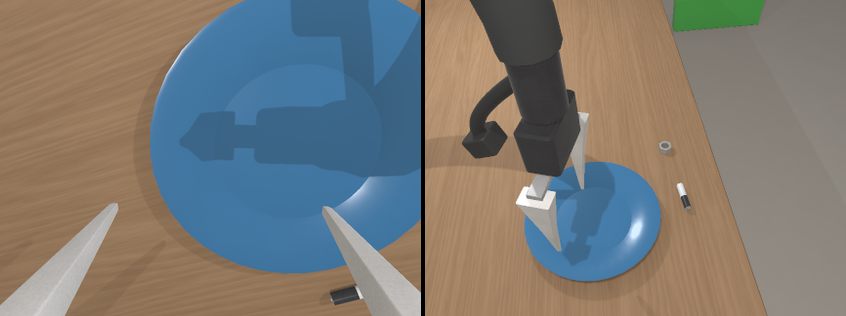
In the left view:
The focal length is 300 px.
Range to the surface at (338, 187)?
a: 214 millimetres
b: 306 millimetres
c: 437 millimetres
a
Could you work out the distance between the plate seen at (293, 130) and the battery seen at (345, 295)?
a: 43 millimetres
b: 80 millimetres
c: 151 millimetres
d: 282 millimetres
c
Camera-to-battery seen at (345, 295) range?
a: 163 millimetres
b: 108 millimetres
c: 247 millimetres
c
